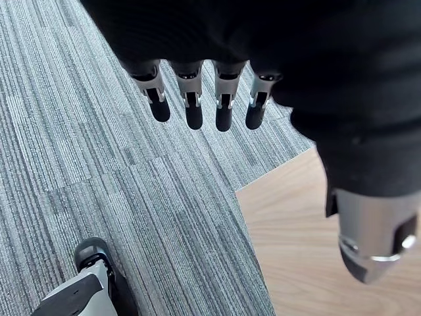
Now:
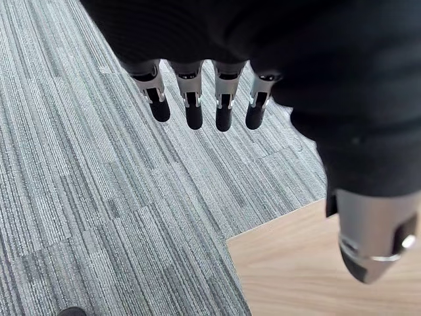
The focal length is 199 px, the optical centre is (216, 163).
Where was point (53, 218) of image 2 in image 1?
[74, 161]
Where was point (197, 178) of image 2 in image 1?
[209, 135]
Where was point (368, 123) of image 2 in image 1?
on the gripper
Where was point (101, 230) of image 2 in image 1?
[118, 174]
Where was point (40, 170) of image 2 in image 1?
[59, 116]
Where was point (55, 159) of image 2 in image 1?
[73, 107]
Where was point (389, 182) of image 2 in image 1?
on the gripper
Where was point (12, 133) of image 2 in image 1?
[31, 80]
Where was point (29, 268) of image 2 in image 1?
[54, 202]
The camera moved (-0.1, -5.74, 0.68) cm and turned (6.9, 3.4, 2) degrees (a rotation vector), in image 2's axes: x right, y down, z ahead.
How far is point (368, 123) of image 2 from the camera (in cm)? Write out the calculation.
Match in image 1: it moves with the camera, so can't triangulate
Depth ≈ 4.0 cm
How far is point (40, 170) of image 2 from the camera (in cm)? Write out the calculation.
Match in image 1: (59, 116)
Lens distortion: small
With the camera's turn undone = (59, 116) rotated by (-6.9, -3.4, -2) degrees = (41, 145)
Disparity in y = 145 - 170 = -25 px
Pixels from centre = 145 - 163 = -18 px
Depth = (focal length × move down - pixels from centre × move ahead) / disparity = (199 × (-5.74) - (-18) × 0.68) / (-25) = (-1142.26 - (-12.24)) / (-25) = -1130.02 / (-25) = 45.2 cm
